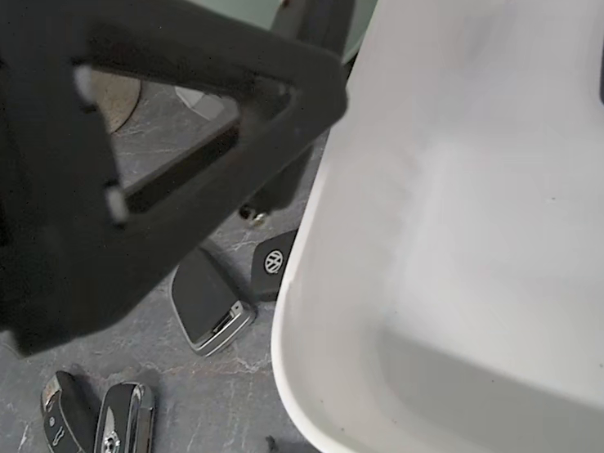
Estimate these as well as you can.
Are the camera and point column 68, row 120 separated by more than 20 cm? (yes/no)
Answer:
No
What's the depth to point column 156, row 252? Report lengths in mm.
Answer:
~112 mm
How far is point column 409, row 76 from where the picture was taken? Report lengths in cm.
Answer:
~27.4 cm
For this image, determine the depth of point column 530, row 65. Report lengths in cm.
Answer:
~26.3 cm
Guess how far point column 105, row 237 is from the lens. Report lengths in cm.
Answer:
~10.4 cm
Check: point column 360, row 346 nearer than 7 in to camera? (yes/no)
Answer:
No
